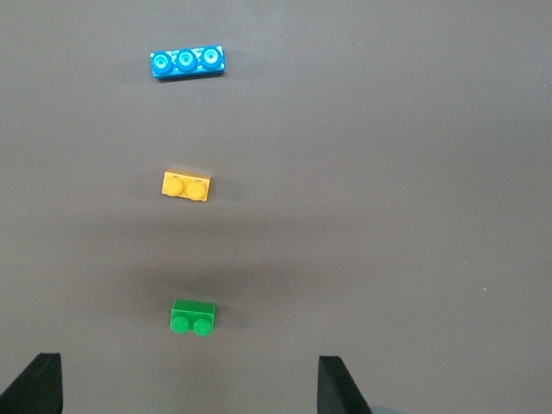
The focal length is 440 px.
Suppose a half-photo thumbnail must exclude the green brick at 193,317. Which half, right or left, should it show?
right
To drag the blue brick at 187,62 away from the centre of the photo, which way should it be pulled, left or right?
left
